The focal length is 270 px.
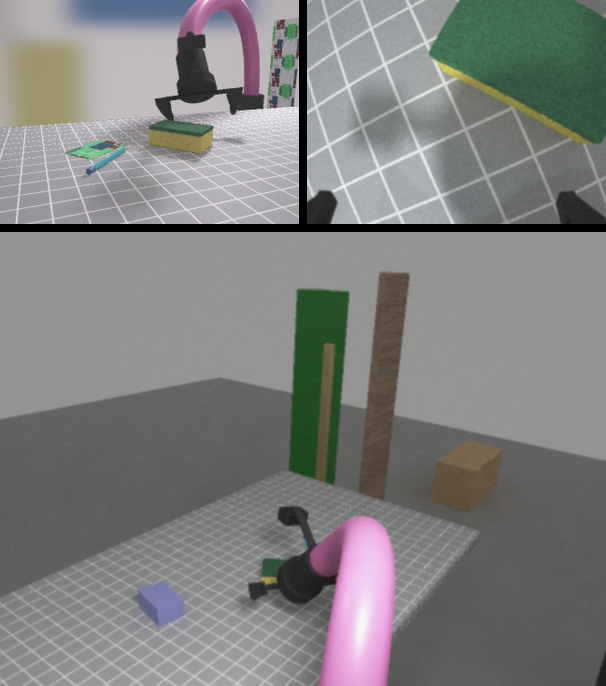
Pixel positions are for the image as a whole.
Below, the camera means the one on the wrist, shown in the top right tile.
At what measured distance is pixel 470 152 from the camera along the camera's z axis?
15.3 cm

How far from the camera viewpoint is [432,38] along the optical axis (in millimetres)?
165

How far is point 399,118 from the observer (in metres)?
0.163

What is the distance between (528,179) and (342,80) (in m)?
0.135

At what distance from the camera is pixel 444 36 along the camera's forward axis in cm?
12.8

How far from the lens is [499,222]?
0.479ft

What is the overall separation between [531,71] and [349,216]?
144mm

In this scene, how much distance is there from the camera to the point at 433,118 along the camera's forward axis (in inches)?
6.27

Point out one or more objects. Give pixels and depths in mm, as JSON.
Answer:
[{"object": "sponge", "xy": [538, 53], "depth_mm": 120}]

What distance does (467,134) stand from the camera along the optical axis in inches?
6.10

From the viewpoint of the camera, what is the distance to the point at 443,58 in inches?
5.01

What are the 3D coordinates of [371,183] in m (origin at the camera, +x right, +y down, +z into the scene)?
(-0.054, 0.044, 0.162)

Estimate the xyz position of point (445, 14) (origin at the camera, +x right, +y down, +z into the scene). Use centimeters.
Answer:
(-0.7, -6.2, 16.5)
